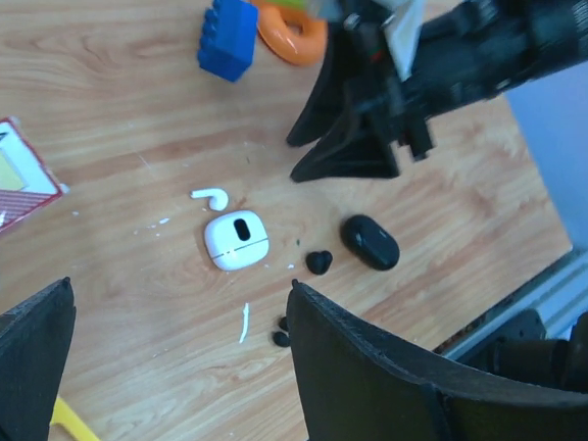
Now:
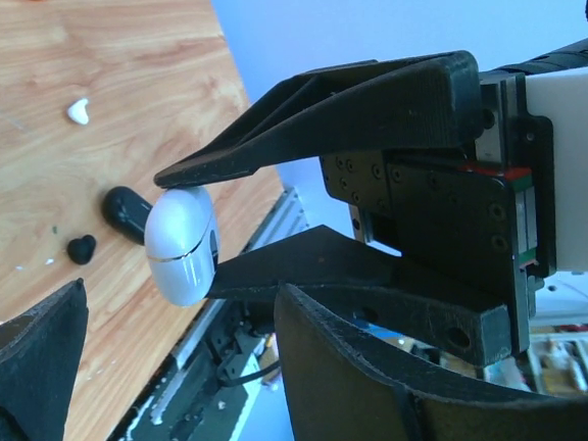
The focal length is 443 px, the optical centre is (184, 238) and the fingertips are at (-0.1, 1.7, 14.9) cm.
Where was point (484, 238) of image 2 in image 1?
out of view
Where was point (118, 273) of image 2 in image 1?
[349, 290]
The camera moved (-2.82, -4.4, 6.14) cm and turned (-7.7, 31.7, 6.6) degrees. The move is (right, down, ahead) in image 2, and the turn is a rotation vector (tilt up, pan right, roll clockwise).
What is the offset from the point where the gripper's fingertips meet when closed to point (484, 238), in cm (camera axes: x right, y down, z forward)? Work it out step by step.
Same point in image 1: out of view, so can't triangulate
Depth ≈ 13.2 cm
Right of the camera = (x − centre x) × depth ÷ focal length = (484 − 184) × 13.2 ÷ 443 = 8.9 cm
Down from the camera = (y − centre y) × depth ÷ focal length = (238 − 238) × 13.2 ÷ 443 = 0.0 cm
From the fingertips = (right, down, depth) − fingertips = (8.9, 0.0, 13.2) − (-0.1, 1.7, 14.9) = (9.0, -1.7, -1.7) cm
If I closed now, would that point be between the fingertips? no
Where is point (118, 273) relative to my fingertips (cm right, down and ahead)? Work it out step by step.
Same point in image 1: (349, 290)
Lens distortion: small
Corrected for the turn = (349, 290) rotated by (7.7, -31.7, -6.6) degrees = (97, 224)
Parallax in y = 224 − 273 = -49 px
Pixels from centre = 224 − 238 = -14 px
Depth = (focal length × move down − pixels from centre × move ahead) ÷ parallax = (443 × (-4.4) − (-14) × 6.14) ÷ (-49) = (-1949.2 − (-85.96)) ÷ (-49) = -1863.24 ÷ (-49) = 38.0 cm
Right of the camera = (x − centre x) × depth ÷ focal length = (118 − 184) × 38.0 ÷ 443 = -5.7 cm
Down from the camera = (y − centre y) × depth ÷ focal length = (273 − 238) × 38.0 ÷ 443 = 3.0 cm
From the fingertips = (right, down, depth) − fingertips = (-5.7, 3.0, 38.0) − (-0.1, 1.7, 14.9) = (-5.6, 1.3, 23.1) cm
If I closed now, would that point be between the fingertips? no
